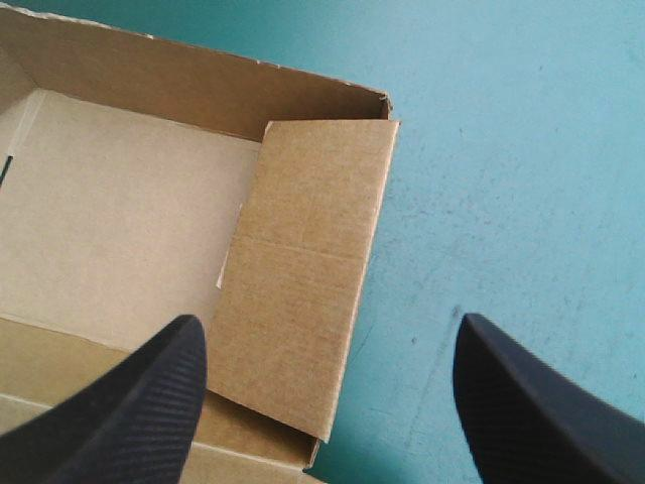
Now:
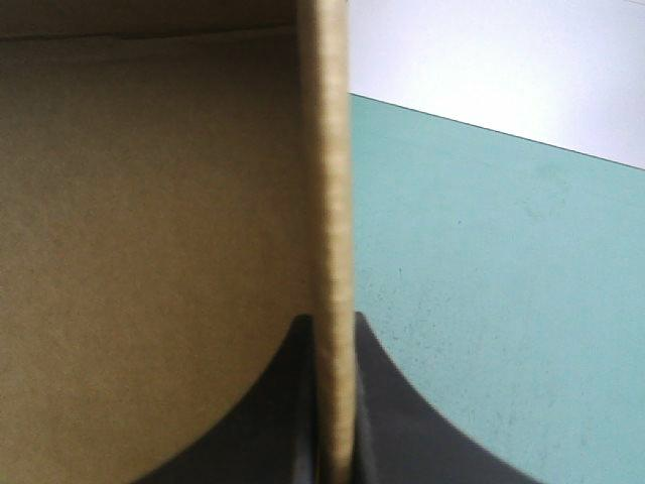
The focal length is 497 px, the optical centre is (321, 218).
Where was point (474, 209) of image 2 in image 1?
[563, 47]
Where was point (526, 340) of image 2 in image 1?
[610, 217]
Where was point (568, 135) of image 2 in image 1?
out of view
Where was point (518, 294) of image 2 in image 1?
[607, 161]
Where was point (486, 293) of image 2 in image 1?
[567, 159]
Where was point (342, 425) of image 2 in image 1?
moved
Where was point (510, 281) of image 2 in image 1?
[599, 144]
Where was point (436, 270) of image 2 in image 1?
[507, 129]
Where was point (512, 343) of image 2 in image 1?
[592, 220]
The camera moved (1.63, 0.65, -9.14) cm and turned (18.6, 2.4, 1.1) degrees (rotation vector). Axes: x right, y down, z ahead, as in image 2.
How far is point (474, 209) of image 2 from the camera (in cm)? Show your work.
In image 1: (563, 47)
Lens distortion: small
With the camera's turn undone = (563, 47) rotated by (-18.6, -2.4, -1.1) degrees = (524, 212)
Disparity in x = 524 − 474 = 50 px
Pixels from centre = 524 − 321 = 203 px
Depth = (focal length × move right − pixels from centre × move ahead) / disparity = (497 × 1.63 − 203 × (-9.14)) / 50 = (810.11 − (-1855.42)) / 50 = 2665.53 / 50 = 53.3 cm
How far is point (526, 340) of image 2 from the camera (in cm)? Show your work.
In image 1: (610, 217)
Lens distortion: small
With the camera's turn undone = (610, 217) rotated by (-18.6, -2.4, -1.1) degrees = (598, 376)
Disparity in x = 598 − 526 = 72 px
Pixels from centre = 598 − 321 = 277 px
Depth = (focal length × move right − pixels from centre × move ahead) / disparity = (497 × 1.63 − 277 × (-9.14)) / 72 = (810.11 − (-2531.78)) / 72 = 3341.89 / 72 = 46.4 cm
